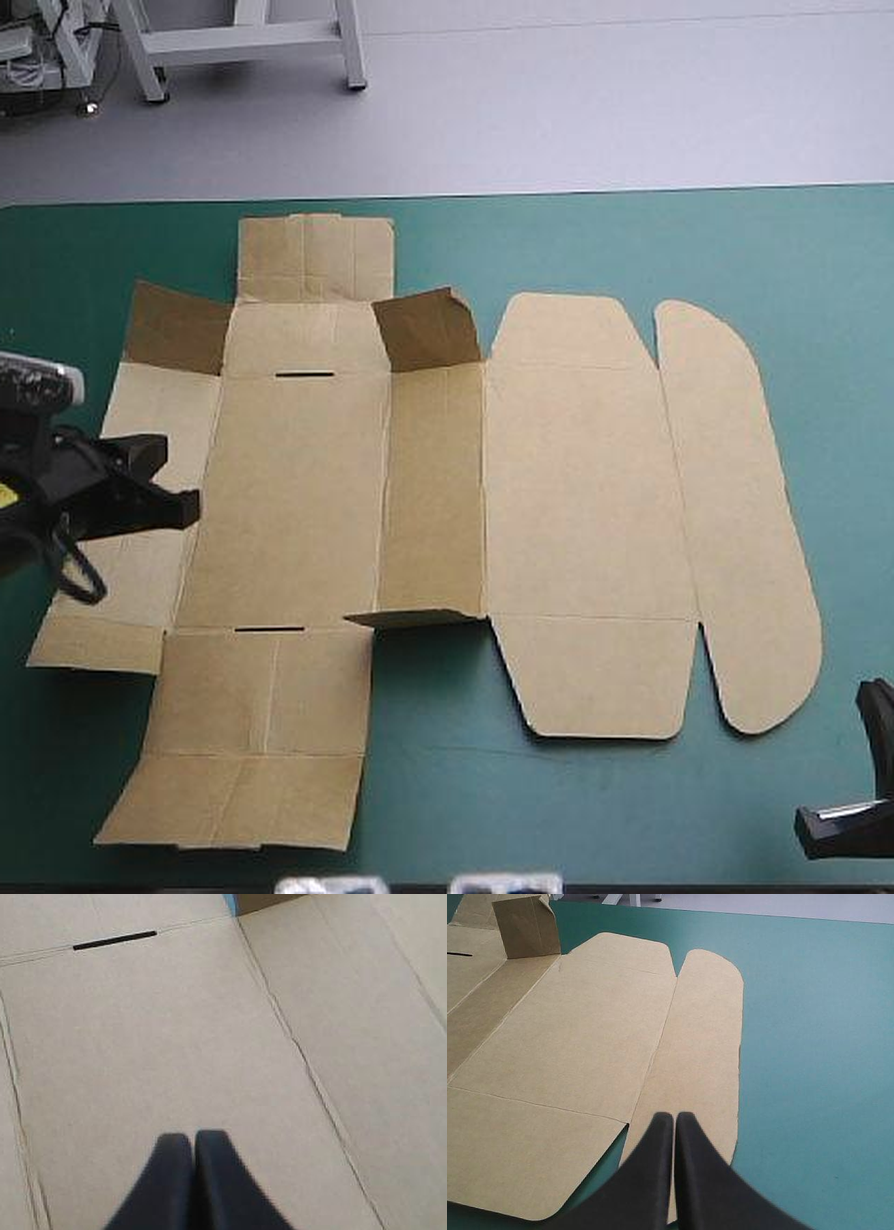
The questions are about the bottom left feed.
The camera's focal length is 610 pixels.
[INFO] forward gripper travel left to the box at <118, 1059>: 9.5 in
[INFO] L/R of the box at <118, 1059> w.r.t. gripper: left
